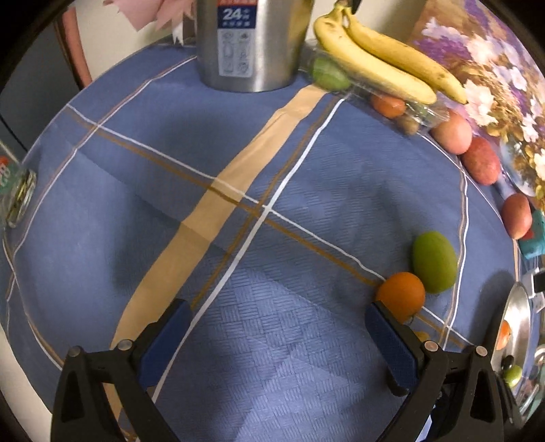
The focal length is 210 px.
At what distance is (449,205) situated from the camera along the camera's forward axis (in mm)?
172

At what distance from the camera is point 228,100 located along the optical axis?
0.175 metres

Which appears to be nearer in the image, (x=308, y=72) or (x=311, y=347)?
(x=311, y=347)

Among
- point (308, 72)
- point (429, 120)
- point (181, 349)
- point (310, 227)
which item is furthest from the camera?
point (308, 72)

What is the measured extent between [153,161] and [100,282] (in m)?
0.105

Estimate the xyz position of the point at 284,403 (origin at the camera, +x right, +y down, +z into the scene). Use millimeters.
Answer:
(6, 106, 104)

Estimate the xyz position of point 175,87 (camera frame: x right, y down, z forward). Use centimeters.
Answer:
(-12.0, -18.1, 17.9)

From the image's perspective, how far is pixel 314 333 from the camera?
0.121 metres

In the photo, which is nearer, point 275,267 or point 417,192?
point 275,267

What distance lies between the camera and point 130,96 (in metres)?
0.170

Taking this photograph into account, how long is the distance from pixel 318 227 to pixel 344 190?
4.1 centimetres

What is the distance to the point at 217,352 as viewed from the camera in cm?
11.0

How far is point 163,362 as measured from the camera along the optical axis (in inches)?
2.73

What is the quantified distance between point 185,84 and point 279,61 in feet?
0.374

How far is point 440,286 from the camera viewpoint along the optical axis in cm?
11.7

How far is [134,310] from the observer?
4.32 inches

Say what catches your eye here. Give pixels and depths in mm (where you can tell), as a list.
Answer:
- green apple [434, 262]: 118 mm
- orange [402, 296]: 107 mm
- glass jar [20, 194]

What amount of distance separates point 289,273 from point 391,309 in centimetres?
6.9
